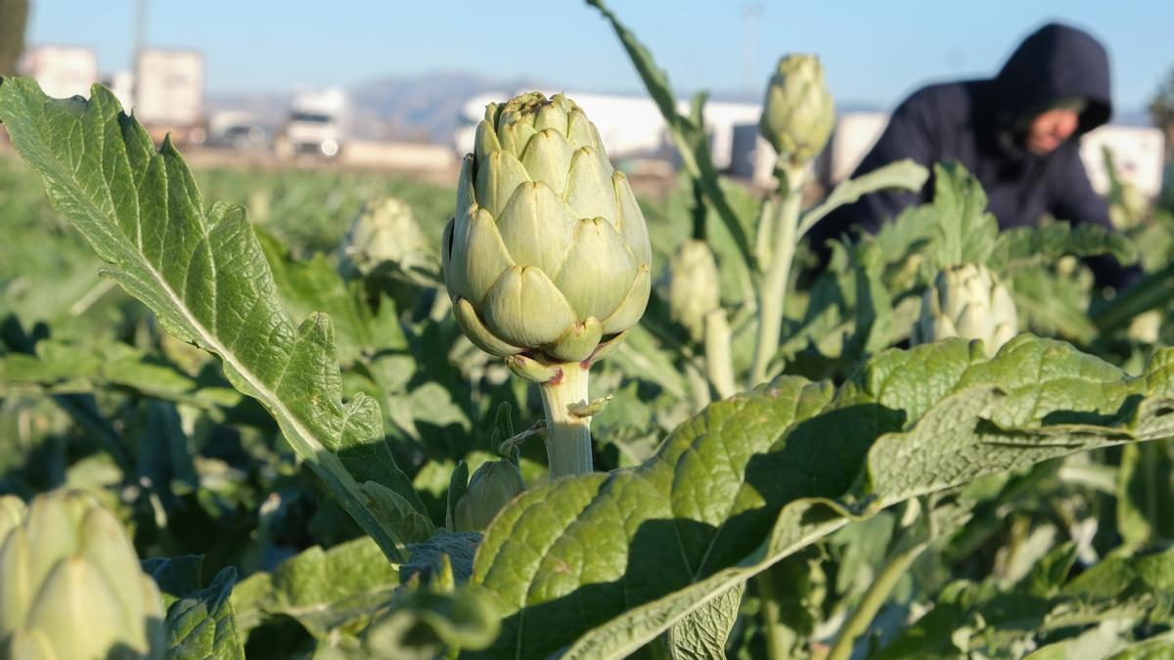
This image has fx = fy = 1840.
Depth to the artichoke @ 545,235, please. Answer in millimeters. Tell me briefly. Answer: The artichoke @ 545,235 sits 839 mm from the camera.
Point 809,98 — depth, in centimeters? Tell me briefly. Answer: Point 809,98 lies at roughly 115.3 cm from the camera.
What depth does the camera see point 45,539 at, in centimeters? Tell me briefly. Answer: The distance from the camera to point 45,539 is 75.2 cm.
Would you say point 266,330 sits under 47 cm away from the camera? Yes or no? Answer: no
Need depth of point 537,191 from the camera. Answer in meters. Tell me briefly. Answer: Looking through the camera, point 537,191 is about 0.835 m away.
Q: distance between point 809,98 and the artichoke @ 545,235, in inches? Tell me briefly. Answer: The estimated distance from the artichoke @ 545,235 to point 809,98 is 14.4 in.
